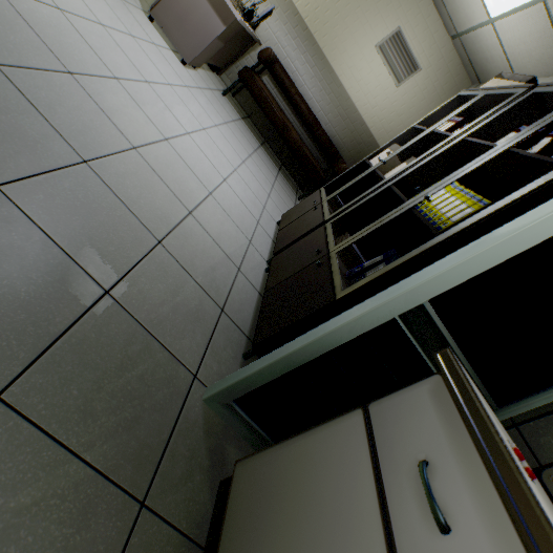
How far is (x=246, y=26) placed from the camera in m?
3.91

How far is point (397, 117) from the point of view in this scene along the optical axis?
5.56 meters

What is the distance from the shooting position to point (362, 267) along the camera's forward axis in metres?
2.01

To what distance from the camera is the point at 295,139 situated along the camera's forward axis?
504cm

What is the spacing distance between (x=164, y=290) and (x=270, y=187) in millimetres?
3090

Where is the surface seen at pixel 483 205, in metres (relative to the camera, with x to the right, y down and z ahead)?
(1.11, -0.38, 1.75)

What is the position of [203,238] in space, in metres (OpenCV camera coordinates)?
(-0.47, -0.25, 2.14)

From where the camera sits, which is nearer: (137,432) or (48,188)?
(137,432)

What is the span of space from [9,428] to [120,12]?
3.71 meters

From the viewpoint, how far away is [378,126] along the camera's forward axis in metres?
5.66

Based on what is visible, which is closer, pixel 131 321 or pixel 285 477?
pixel 285 477

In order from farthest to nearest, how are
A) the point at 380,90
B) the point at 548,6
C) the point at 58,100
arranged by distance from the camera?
the point at 380,90 > the point at 548,6 > the point at 58,100

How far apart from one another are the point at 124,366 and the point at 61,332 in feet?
0.78

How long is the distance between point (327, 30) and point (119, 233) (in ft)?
17.6

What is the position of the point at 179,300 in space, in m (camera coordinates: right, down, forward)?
(-0.46, 0.11, 1.64)

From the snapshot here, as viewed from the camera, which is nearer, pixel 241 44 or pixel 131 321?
pixel 131 321

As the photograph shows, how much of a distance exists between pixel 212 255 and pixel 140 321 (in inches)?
33.0

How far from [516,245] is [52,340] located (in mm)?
1436

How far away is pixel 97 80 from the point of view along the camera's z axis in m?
2.04

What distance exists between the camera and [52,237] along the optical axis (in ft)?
4.00

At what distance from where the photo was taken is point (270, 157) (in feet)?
17.9

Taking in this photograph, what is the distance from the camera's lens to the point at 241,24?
3743 mm

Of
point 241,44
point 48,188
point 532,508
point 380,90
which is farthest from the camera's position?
point 380,90
